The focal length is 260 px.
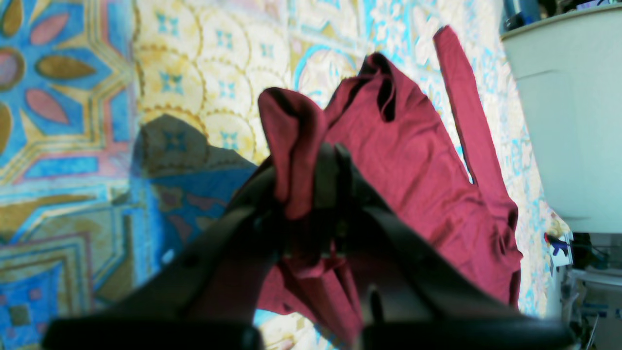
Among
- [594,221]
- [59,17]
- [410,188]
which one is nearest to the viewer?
[59,17]

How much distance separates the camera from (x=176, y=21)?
0.436ft

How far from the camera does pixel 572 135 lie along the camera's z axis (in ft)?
2.135

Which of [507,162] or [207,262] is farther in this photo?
[507,162]

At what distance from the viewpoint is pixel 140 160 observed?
11.9 cm

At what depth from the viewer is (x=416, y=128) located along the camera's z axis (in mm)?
259

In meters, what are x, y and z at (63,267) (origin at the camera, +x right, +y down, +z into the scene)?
(-0.096, 0.034, 0.099)

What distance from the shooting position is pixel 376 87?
0.222m

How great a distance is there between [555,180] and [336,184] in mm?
984

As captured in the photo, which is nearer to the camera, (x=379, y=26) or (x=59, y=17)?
(x=59, y=17)

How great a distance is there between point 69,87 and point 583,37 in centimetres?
75.8

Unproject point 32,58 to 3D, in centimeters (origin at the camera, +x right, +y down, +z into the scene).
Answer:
(-10.7, -4.5, 9.7)

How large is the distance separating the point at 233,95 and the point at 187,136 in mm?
37

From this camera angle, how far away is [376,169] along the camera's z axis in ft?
0.726

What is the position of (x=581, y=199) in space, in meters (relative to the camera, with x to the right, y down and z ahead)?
(0.813, 0.067, 0.796)

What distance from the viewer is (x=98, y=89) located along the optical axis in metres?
0.110

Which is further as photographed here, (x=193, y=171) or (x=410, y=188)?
(x=410, y=188)

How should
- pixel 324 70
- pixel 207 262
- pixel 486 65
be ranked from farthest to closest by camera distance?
pixel 486 65 → pixel 324 70 → pixel 207 262

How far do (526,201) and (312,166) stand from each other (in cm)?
78.5

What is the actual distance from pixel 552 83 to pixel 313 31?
2.151ft

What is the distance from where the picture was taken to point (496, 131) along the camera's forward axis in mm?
512

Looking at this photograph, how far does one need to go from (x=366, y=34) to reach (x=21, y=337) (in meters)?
0.284

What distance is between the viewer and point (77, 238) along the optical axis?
10.2cm
